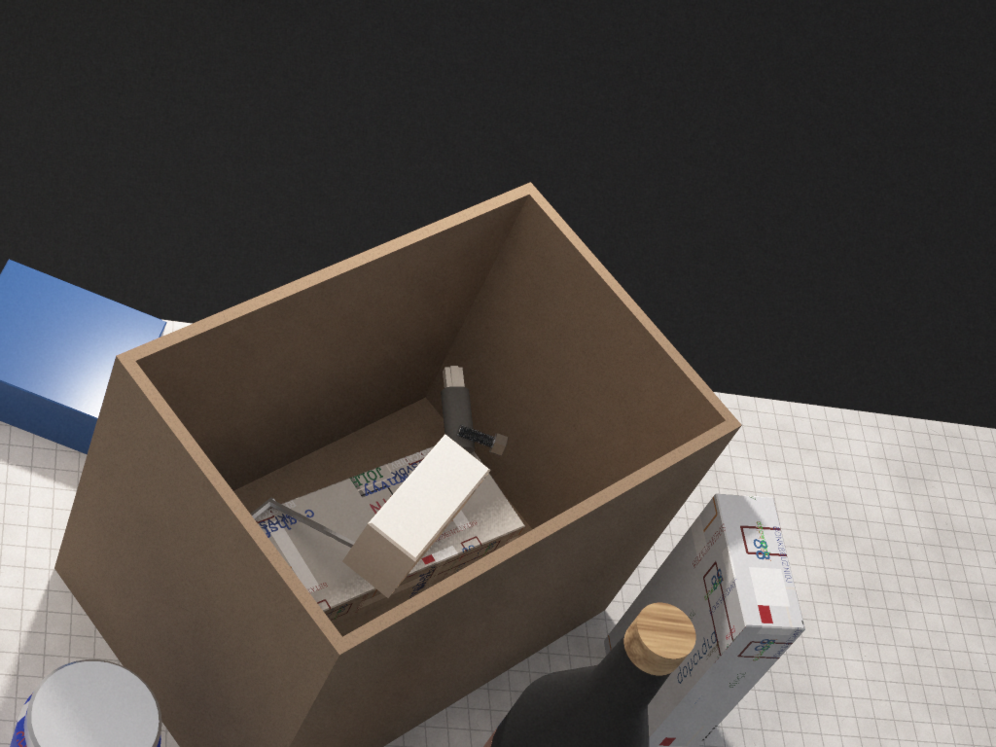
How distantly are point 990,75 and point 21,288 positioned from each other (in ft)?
6.605

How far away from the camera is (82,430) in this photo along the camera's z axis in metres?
1.209

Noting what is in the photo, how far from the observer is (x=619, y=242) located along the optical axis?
2446 mm

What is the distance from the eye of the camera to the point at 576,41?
2.648 meters

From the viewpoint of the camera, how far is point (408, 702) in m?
1.124

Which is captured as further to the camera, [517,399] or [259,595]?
[517,399]

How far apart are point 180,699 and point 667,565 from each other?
0.304 metres

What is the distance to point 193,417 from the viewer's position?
1114 millimetres

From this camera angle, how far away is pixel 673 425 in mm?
1156

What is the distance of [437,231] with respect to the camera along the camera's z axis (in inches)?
44.62

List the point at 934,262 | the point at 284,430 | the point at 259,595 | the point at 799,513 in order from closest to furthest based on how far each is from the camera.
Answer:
the point at 259,595, the point at 284,430, the point at 799,513, the point at 934,262

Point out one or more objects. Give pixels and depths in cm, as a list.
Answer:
- block (415, 515): 107.5 cm

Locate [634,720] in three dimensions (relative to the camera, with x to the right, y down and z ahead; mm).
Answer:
(68, 172, 960)

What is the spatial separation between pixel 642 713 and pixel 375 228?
142.2 cm

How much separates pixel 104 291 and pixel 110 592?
1.060 m

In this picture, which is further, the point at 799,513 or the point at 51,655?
the point at 799,513

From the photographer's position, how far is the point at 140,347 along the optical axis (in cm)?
101.6

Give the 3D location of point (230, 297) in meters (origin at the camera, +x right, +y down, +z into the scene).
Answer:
(-0.303, -0.086, 2.192)
